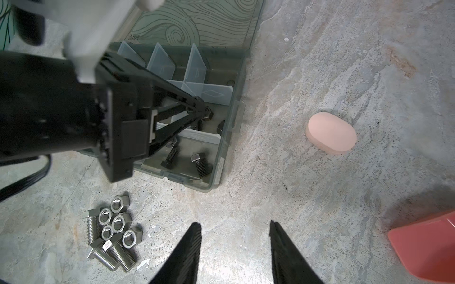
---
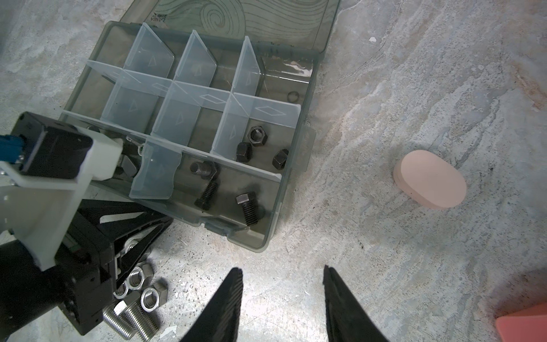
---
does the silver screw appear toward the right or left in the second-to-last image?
left
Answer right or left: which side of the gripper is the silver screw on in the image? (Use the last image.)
left
